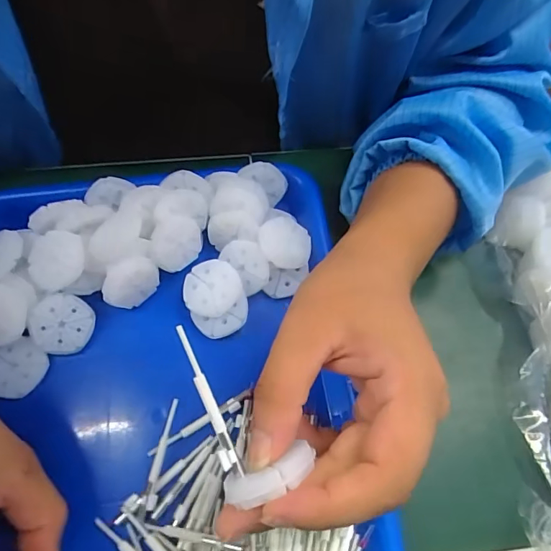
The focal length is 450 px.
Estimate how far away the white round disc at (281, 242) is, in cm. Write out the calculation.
Edge pixels: (258, 241), (311, 241)
Actual size ~ 3.6 cm
Size in pixels = 311 - 258 = 53 px
Distance = focal length * actual size / size in pixels = 450 * 3.6 / 53 = 30.6 cm
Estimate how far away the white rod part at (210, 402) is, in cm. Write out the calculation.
Edge pixels: (175, 327), (235, 473)
Actual size ~ 6.5 cm
Size in pixels = sqrt((235 - 175)**2 + (473 - 327)**2) = 158 px
Distance = focal length * actual size / size in pixels = 450 * 6.5 / 158 = 18.5 cm
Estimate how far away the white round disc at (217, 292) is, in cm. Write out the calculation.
Edge pixels: (182, 289), (243, 289)
Actual size ~ 4.0 cm
Size in pixels = 243 - 182 = 61 px
Distance = focal length * actual size / size in pixels = 450 * 4.0 / 61 = 29.5 cm
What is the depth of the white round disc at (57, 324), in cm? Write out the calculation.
Edge pixels: (27, 323), (95, 323)
Actual size ~ 4.4 cm
Size in pixels = 95 - 27 = 68 px
Distance = focal length * actual size / size in pixels = 450 * 4.4 / 68 = 29.1 cm
